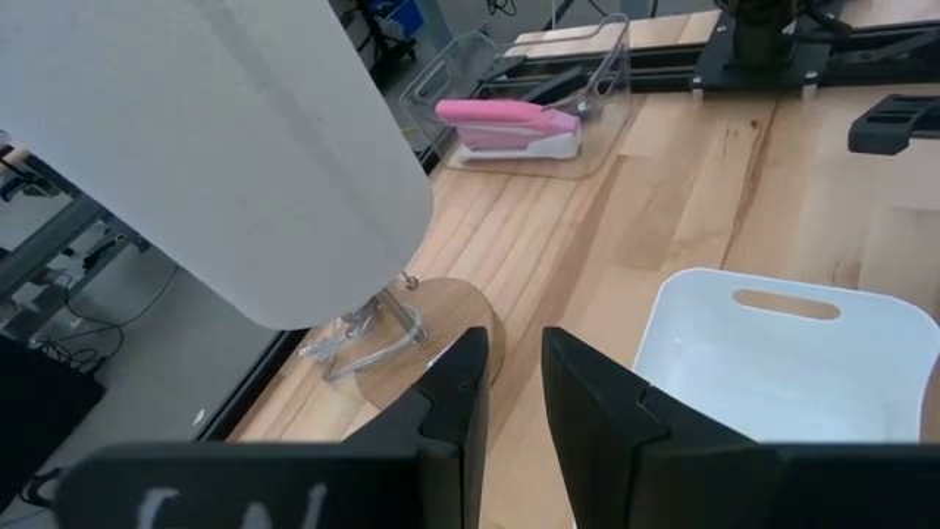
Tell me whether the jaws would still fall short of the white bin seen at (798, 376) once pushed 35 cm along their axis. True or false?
False.
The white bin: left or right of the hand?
right
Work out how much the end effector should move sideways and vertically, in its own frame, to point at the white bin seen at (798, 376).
20.5 cm to the right, then 11.9 cm down.
